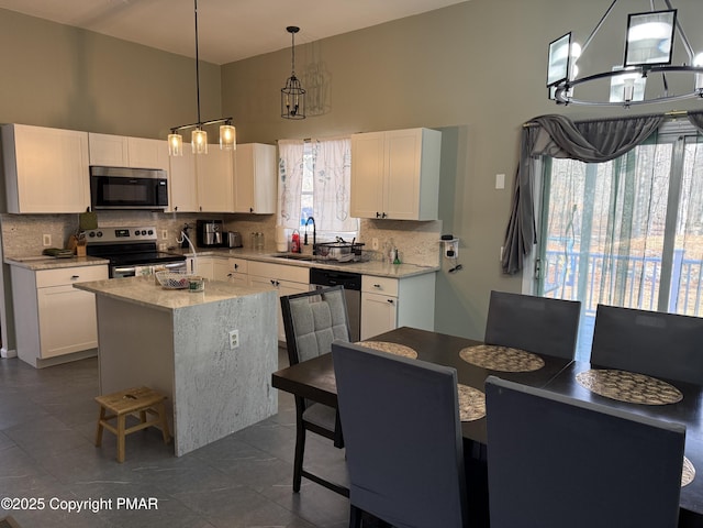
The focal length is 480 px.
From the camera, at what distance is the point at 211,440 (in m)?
3.06

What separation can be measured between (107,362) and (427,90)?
3.46 metres

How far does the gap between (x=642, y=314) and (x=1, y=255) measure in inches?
202

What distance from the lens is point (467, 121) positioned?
13.6 feet

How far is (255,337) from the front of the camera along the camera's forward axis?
3.26m

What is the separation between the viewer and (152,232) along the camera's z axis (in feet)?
18.0

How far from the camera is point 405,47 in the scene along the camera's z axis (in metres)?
4.47

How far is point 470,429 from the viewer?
5.32 ft

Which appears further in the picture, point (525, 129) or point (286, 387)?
point (525, 129)

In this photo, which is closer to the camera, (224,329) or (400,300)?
(224,329)

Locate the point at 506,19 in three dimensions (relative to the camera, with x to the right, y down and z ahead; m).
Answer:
(1.24, -1.95, 3.86)

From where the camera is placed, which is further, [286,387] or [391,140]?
[391,140]

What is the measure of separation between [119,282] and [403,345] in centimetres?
213

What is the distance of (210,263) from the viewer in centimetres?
545

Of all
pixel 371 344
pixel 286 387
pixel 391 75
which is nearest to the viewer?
pixel 286 387

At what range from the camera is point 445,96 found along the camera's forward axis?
4266 millimetres

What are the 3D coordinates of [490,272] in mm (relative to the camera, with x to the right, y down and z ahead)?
(1188, 70, 4133)

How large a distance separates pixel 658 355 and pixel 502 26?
2844mm

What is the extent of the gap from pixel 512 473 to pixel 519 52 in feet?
11.3

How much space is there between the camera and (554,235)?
382cm

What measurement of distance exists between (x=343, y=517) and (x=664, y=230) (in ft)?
9.13

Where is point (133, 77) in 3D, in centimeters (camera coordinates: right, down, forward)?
(-239, -204, 530)

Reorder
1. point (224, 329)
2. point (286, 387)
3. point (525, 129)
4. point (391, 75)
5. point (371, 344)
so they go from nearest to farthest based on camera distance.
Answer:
point (286, 387), point (371, 344), point (224, 329), point (525, 129), point (391, 75)
